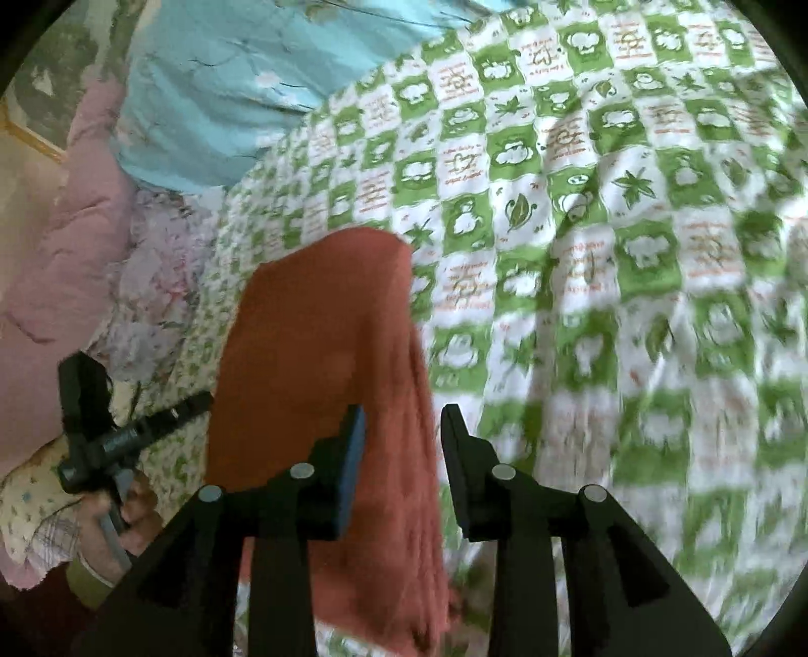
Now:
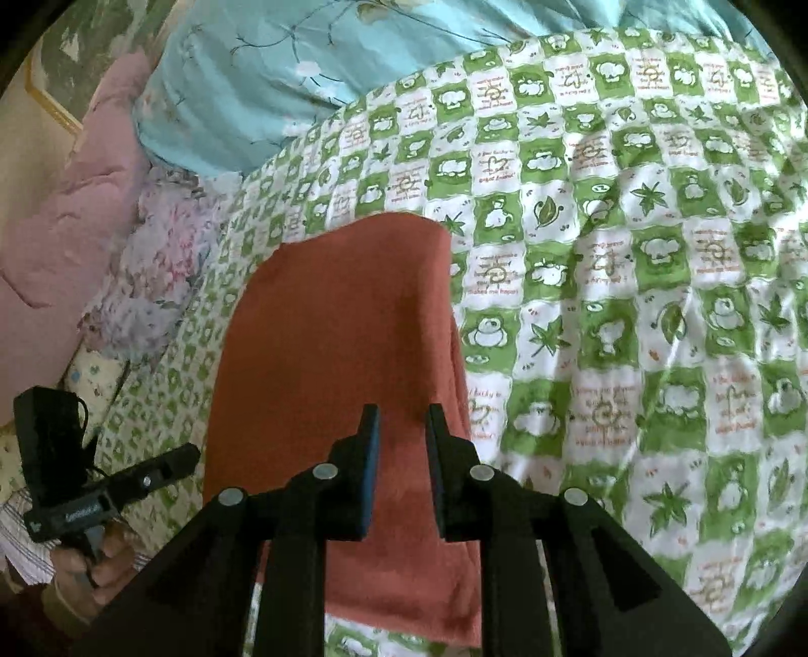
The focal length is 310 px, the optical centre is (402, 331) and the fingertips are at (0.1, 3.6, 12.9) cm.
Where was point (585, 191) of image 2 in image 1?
[561, 184]
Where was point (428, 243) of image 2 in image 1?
[386, 258]
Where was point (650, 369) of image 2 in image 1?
[629, 393]
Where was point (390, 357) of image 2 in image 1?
[356, 376]
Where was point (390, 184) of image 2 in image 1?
[357, 194]
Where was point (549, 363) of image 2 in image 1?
[521, 385]
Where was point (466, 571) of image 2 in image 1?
[426, 588]
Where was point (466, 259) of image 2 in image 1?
[436, 271]
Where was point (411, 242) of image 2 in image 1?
[370, 257]
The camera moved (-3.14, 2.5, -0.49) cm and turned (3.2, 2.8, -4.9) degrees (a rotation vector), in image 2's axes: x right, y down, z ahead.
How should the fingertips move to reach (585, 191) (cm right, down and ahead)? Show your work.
Match in image 1: (561, 184)
Lens distortion: too large to triangulate
Estimated depth ≈ 17.8 cm
Right of the camera ≈ 13.2 cm
Down from the camera ≈ -10.1 cm
From the fingertips = (right, down, depth) - fingertips = (13.2, -10.1, 17.8) - (0.1, 3.6, 12.9) = (13.1, -13.7, 4.9) cm
Between the fingers? no
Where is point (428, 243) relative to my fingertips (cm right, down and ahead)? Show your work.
Match in image 1: (386, 258)
Lens distortion: small
With the camera's turn undone = (386, 258) rotated by (-3.2, -2.8, 4.9) degrees = (377, 274)
Shift in x = 377 - 428 = -51 px
Pixels from centre = 377 - 402 = -25 px
Depth = (focal length × move right - pixels from centre × move ahead) / shift = (310 × (-3.14) - (-25) × (-0.49)) / (-51) = (-973.4 - 12.25) / (-51) = -985.65 / (-51) = 19.3 cm
Right of the camera = (x - centre x) × depth / focal length = (428 - 402) × 19.3 / 310 = 1.6 cm
Down from the camera = (y - centre y) × depth / focal length = (243 - 331) × 19.3 / 310 = -5.5 cm
From the fingertips = (right, down, depth) - fingertips = (1.6, -5.5, 19.3) - (0.1, 3.6, 12.9) = (1.5, -9.1, 6.4) cm
Between the fingers? no
